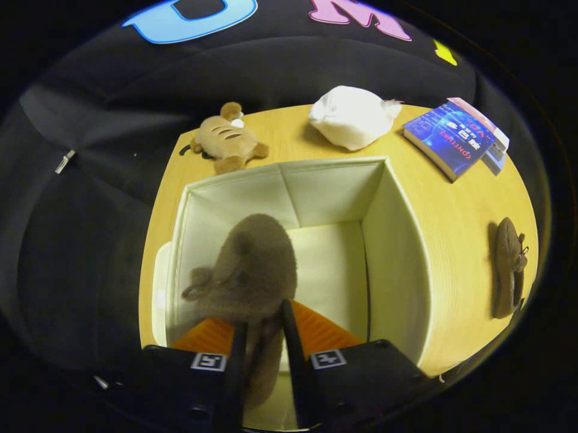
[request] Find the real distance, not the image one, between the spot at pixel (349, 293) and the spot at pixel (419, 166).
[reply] Roughly 31.5 centimeters.
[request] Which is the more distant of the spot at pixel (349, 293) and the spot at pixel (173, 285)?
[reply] The spot at pixel (349, 293).
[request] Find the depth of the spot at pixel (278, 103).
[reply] Roughly 51.6 centimeters.
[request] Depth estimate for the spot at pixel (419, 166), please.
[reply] Roughly 33.2 centimeters.
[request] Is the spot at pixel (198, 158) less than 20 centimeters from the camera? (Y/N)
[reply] N.
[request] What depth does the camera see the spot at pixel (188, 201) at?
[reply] Roughly 17.3 centimeters.
